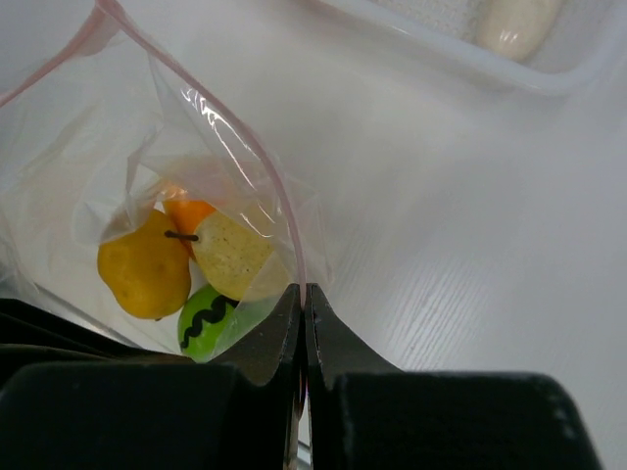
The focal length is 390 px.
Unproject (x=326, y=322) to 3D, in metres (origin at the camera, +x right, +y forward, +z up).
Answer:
(0.004, 0.103, -0.023)

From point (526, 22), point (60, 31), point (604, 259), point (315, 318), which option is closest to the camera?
point (315, 318)

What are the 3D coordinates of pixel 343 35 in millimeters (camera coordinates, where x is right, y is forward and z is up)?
(28, 359, 191)

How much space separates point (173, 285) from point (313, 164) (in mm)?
166

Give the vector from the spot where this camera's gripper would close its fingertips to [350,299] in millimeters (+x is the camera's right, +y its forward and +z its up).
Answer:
(38, 211, -37)

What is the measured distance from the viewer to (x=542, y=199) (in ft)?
1.120

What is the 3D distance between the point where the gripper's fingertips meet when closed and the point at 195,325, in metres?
0.200

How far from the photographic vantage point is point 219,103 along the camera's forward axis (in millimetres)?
372

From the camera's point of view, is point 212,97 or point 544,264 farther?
point 212,97

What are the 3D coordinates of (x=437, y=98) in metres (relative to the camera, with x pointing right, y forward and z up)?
(0.114, 0.351, 0.129)

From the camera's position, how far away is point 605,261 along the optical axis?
0.335m

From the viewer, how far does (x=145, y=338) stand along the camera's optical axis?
382 millimetres

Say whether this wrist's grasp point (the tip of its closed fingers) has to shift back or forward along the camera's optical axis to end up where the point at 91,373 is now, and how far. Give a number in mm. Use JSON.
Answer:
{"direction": "back", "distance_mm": 115}

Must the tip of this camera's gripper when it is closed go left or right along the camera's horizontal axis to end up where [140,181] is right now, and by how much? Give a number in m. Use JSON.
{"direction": "left", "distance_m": 0.166}

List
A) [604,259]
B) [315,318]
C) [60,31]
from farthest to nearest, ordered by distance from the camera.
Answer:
[60,31] > [604,259] > [315,318]

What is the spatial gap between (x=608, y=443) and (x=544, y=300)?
13.6 centimetres

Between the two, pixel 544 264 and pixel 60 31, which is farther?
pixel 60 31

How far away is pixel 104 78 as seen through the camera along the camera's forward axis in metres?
0.388

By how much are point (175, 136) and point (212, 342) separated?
0.660 feet

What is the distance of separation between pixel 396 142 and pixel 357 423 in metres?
0.347

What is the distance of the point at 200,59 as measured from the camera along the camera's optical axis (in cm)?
37.5

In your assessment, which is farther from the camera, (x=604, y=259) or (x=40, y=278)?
(x=40, y=278)

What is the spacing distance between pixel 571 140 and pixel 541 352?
0.191 m

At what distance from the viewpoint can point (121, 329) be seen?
38.4 centimetres

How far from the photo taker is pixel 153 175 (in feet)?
1.216

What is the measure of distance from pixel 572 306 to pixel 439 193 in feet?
0.509

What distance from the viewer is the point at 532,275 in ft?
1.122
